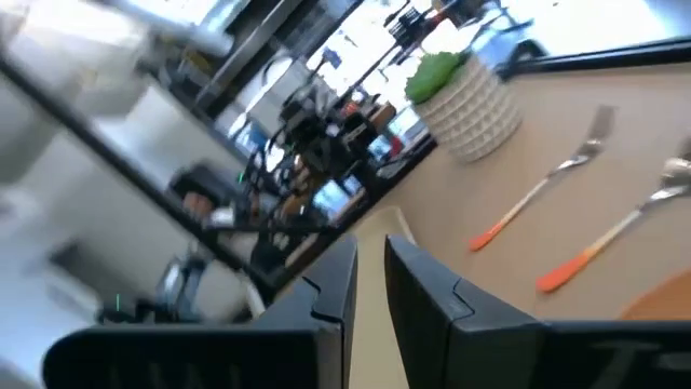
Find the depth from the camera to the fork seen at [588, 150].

39 centimeters

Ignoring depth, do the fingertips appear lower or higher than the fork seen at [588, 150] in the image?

Lower

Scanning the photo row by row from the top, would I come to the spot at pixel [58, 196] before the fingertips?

Yes

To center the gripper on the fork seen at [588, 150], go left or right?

Right

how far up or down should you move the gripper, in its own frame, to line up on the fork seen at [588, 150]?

Down: 3 centimeters

